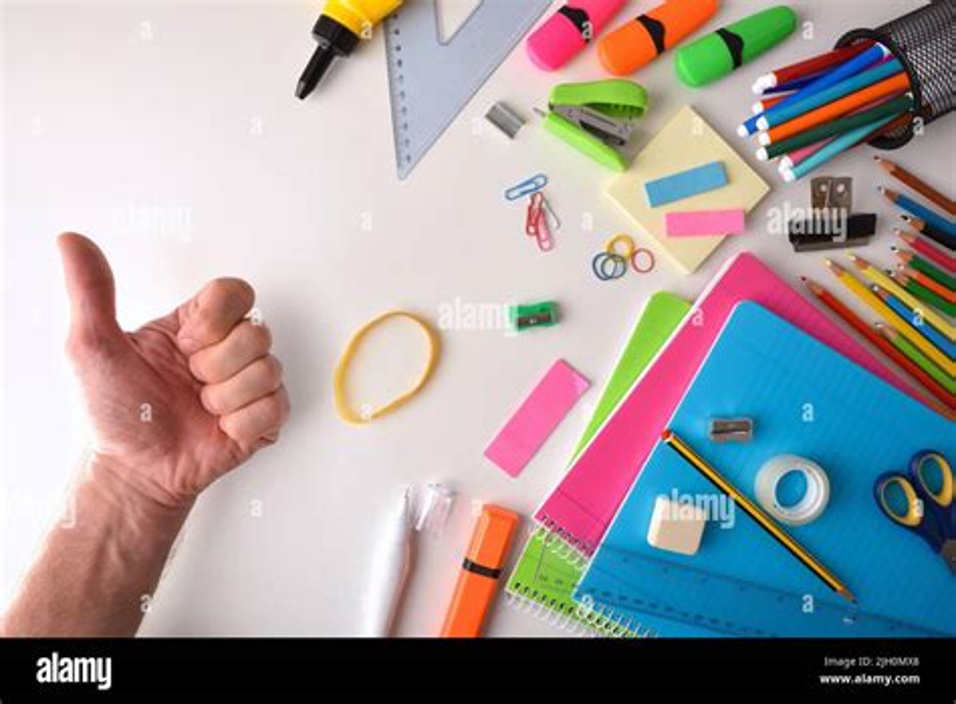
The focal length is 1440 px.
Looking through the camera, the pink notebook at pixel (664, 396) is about 0.97 m away.
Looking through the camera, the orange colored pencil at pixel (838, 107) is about 0.92 m away.
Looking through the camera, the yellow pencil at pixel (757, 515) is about 0.95 m away.
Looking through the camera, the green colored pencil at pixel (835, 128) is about 0.92 m away.
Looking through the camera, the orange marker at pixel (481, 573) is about 0.97 m away.
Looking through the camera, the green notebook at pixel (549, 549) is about 0.97 m away.
